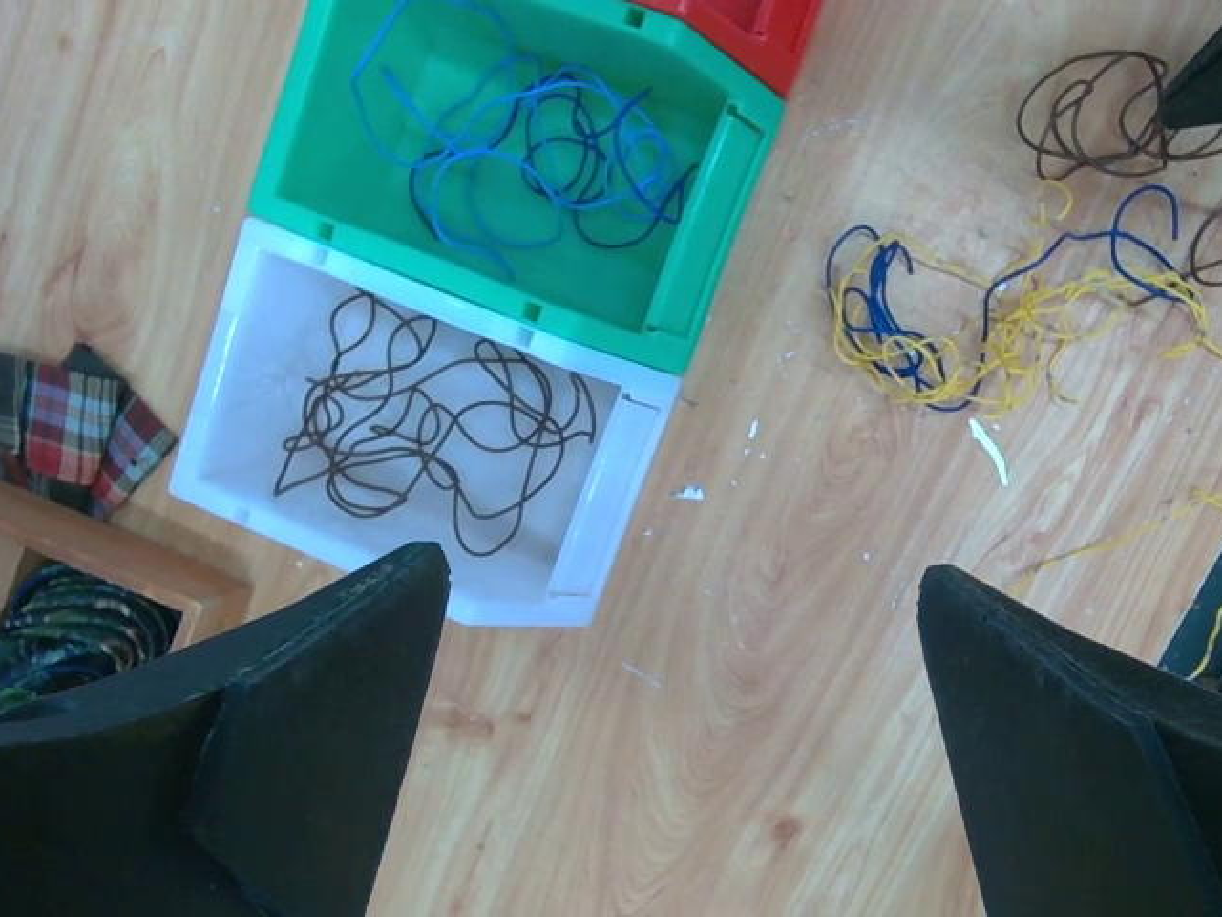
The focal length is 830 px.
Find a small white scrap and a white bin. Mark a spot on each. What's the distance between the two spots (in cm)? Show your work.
Small white scrap: pixel (980, 434), depth ≈ 37.1 cm
White bin: pixel (524, 587), depth ≈ 35.8 cm
Difference in the image plane ≈ 21.4 cm
Depth difference = 37.1 - 35.8 = 1.3 cm
Straight-line distance = √(difference in the image plane² + depth difference²) = √(21.4² + 1.3²) = 21.4 cm
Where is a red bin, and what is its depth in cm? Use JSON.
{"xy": [778, 39], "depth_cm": 32.3}
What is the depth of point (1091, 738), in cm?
8.5
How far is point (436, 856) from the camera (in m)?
0.432
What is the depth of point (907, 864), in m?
0.399
